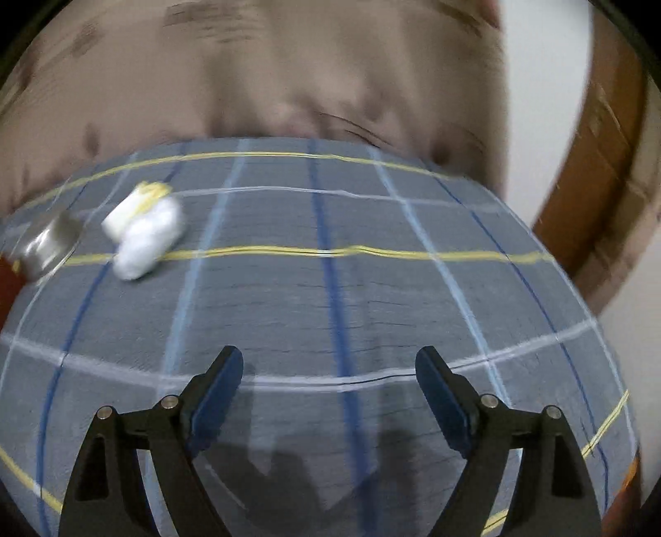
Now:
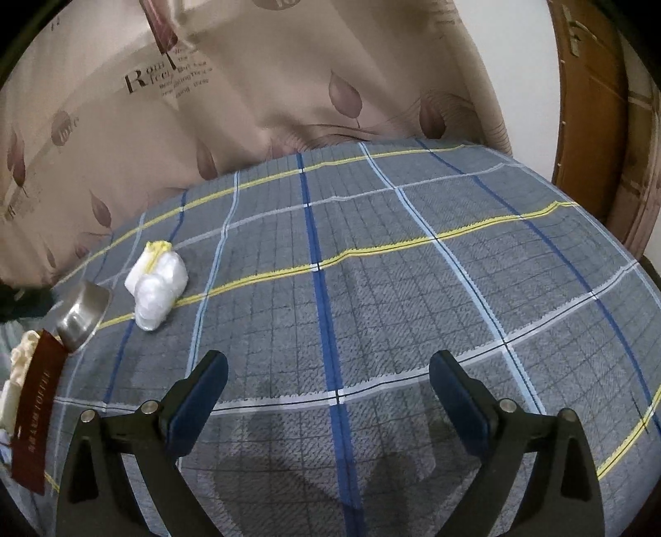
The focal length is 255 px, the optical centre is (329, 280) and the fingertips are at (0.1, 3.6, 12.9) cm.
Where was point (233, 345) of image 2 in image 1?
[233, 313]
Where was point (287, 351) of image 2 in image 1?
[295, 331]
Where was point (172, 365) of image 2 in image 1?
[155, 324]
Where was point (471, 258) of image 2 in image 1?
[465, 282]
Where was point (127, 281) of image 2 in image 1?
[109, 219]
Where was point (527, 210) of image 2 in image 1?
[513, 253]
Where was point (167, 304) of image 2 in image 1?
[157, 254]
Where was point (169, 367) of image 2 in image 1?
[150, 326]
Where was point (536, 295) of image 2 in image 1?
[514, 326]
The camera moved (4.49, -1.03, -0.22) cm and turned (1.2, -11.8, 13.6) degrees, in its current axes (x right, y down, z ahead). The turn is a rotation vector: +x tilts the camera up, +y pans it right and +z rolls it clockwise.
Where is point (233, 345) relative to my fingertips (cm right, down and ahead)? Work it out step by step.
Match in image 1: (233, 313)
Lens distortion: small
With the camera's turn undone = (233, 313) rotated by (-1.2, 11.8, -13.6) degrees = (299, 331)
Shift in x = 299 - 233 = 66 px
Pixels from centre = 299 - 329 = -30 px
Depth = (focal length * move right - pixels from centre * move ahead) / shift = (255 * 4.49 - (-30) * (-0.22)) / 66 = (1144.95 - 6.6) / 66 = 1138.35 / 66 = 17.2 cm
Right of the camera ~ -6.9 cm
Down from the camera ~ 4.7 cm
Offset = (right, down, depth) - fingertips = (-6.9, 4.7, 17.2) - (0.1, 3.6, 12.9) = (-7.0, 1.1, 4.3) cm
Between the fingers? no
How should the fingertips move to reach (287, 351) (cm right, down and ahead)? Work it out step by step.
Match in image 1: (295, 331)
Lens distortion: small
With the camera's turn undone = (295, 331) rotated by (-1.2, 11.8, -13.6) degrees = (361, 337)
Shift in x = 361 - 287 = 74 px
Pixels from centre = 361 - 329 = 32 px
Depth = (focal length * move right - pixels from centre * move ahead) / shift = (255 * 4.49 - 32 * (-0.22)) / 74 = (1144.95 - (-7.04)) / 74 = 1151.99 / 74 = 15.6 cm
Right of the camera ~ -2.6 cm
Down from the camera ~ 4.5 cm
Offset = (right, down, depth) - fingertips = (-2.6, 4.5, 15.6) - (0.1, 3.6, 12.9) = (-2.7, 0.9, 2.7) cm
Between the fingers? no
